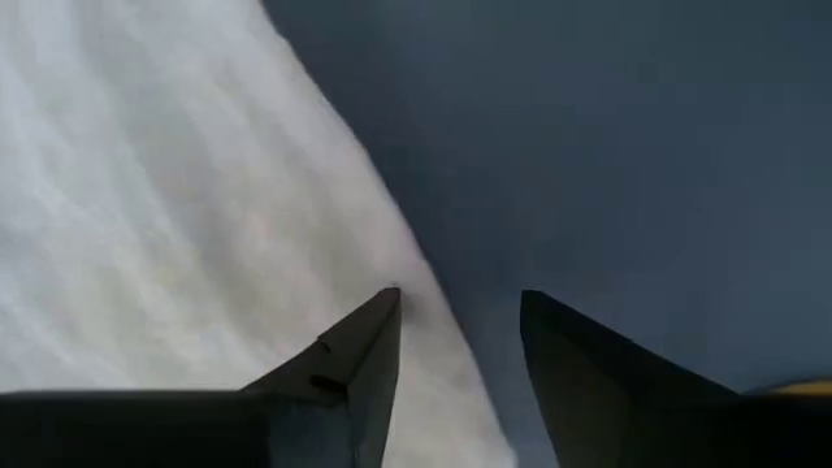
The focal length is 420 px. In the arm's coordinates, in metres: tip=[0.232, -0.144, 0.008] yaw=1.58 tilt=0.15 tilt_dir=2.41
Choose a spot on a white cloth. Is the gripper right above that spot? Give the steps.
White cloth: pixel (203, 228)
Going straight down, the gripper lands at: (452, 298)
Gap right in the picture ≈ -0.063 m
Gap up in the picture ≈ 0.022 m
Picture right, in the arm's axes = (cos(yaw), sin(yaw)) = (cos(1.58), sin(1.58)) = (-0.009, 1.000)
Picture up, in the arm's axes = (-sin(yaw), cos(yaw)) = (-1.000, -0.009)
Move = gap right × picture right + gap up × picture up = -0.063 × (-0.009, 1.000) + 0.022 × (-1.000, -0.009) = (-0.021, -0.063) m
Goal = tip + move = (0.232, -0.144) + (-0.021, -0.063) = (0.211, -0.207) m
Distance to move = √((-0.021)² + (-0.063)²) = 0.066 m
Lined up (within 0.02 m)? 0.066 ≥ 0.02, so no
